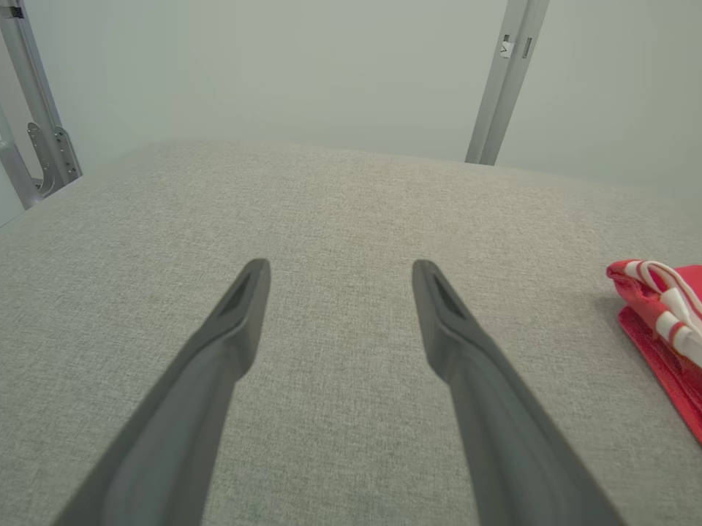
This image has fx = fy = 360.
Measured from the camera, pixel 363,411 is 18.4 centimetres away.
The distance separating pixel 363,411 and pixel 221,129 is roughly 67.0 centimetres.
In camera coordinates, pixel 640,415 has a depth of 19.3 centimetres.
